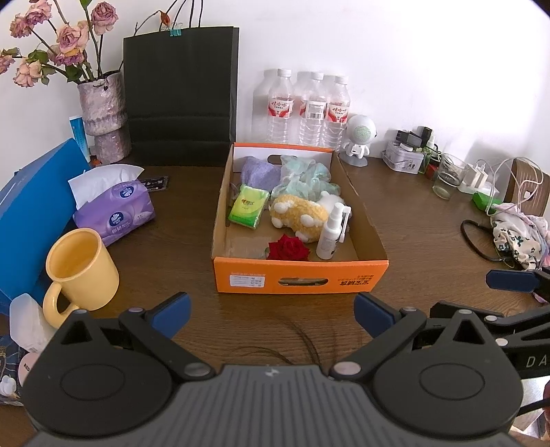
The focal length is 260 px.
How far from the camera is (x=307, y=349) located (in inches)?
11.61

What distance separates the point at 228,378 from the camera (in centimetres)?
5.7

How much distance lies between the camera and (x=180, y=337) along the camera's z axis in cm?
29.0

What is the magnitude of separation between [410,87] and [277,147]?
445 millimetres

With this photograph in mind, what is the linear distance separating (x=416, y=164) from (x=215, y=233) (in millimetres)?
636

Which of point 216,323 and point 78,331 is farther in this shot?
point 216,323

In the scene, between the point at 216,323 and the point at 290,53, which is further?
the point at 290,53

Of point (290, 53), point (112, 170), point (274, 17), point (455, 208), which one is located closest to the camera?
point (112, 170)

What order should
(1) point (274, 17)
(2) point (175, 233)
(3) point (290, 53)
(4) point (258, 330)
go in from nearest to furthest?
(4) point (258, 330) → (2) point (175, 233) → (1) point (274, 17) → (3) point (290, 53)

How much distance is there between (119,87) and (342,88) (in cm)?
55.8

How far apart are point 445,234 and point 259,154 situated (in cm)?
45.9

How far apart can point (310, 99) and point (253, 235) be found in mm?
384

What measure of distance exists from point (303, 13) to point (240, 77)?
0.768 ft

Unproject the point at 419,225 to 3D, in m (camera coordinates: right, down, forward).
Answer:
(0.320, -0.014, 0.498)

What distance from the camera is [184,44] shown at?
0.397 meters

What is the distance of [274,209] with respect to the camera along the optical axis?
0.427 m

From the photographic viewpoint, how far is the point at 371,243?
36.9cm

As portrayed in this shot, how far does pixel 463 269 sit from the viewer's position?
1.347 ft

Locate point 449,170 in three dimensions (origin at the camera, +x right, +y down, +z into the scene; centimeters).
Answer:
(46.6, -16.3, 55.1)

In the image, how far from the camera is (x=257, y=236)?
1.403 ft

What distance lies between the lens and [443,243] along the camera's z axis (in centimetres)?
46.3

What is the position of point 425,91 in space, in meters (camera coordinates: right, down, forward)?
(0.447, -0.411, 0.576)

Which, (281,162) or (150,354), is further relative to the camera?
(281,162)
